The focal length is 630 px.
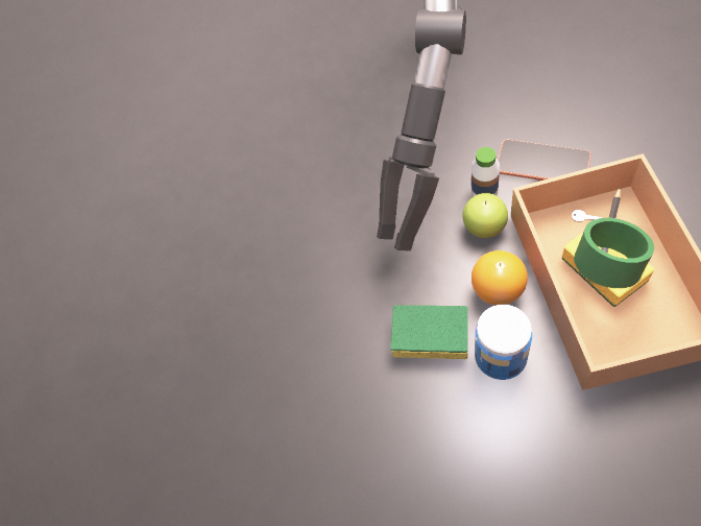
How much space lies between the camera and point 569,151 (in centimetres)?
104.9

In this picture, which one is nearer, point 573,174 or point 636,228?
point 636,228

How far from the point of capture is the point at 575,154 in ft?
3.42

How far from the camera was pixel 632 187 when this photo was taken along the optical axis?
99.7 cm

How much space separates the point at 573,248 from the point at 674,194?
0.684 feet

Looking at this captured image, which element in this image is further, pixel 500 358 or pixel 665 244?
pixel 665 244

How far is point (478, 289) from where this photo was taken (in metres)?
0.91

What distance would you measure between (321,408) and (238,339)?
179 millimetres

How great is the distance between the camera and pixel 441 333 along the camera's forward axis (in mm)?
903

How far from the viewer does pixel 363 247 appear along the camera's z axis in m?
1.03

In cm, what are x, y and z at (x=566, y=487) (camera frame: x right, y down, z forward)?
(27.8, 28.8, 80.8)

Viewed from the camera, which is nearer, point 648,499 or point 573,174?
point 648,499

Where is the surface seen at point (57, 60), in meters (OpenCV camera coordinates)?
(-0.647, -0.449, 1.398)

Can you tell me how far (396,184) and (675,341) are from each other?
0.45 metres

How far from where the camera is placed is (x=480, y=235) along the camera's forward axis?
0.97m

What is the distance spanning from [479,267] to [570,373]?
19.2 centimetres

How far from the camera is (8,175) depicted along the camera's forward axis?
1.25m

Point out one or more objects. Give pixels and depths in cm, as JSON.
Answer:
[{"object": "bottle", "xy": [485, 172], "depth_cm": 97.5}, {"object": "jar", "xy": [503, 341], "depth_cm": 80.8}, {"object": "sponge", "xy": [430, 332], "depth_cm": 90.7}, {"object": "phone", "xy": [540, 160], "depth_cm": 105.0}]
